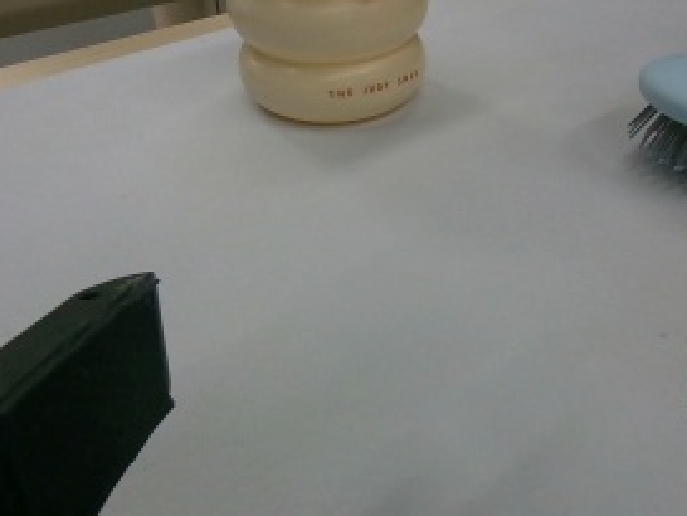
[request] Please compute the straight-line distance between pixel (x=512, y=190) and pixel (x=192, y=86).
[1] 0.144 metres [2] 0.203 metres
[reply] 2
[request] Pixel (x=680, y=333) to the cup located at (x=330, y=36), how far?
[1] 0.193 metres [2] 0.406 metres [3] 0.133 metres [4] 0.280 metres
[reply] 1
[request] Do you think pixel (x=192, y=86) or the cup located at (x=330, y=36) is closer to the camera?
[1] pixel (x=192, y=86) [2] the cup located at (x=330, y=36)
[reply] 2
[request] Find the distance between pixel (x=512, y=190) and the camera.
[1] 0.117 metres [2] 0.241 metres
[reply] 2
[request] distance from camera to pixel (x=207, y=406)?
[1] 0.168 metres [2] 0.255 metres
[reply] 1
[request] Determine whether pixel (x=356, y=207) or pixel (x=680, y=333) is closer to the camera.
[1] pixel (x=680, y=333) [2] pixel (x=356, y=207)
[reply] 1
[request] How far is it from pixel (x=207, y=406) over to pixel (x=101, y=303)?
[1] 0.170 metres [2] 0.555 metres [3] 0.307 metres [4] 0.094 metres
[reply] 4
